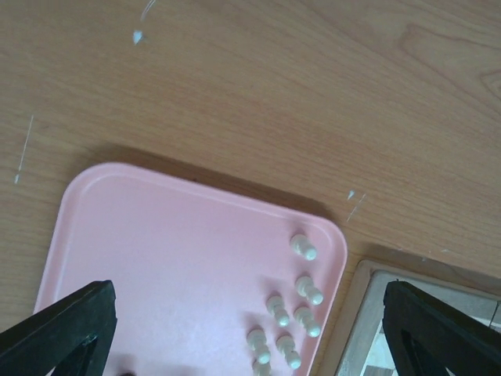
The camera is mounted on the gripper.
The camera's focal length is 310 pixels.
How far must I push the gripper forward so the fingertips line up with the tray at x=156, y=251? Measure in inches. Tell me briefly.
4.6 in or so.
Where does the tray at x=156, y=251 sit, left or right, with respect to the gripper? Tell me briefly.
Confirmed: left.
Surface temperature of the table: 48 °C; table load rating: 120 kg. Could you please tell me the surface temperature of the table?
48 °C
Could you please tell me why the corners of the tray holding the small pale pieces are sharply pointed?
The corners of that tray are actually rounded, not sharply pointed.
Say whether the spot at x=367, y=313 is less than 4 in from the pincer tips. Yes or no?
No
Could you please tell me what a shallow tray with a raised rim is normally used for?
Holding or carrying items
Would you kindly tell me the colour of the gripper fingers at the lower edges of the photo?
The gripper fingers are black.
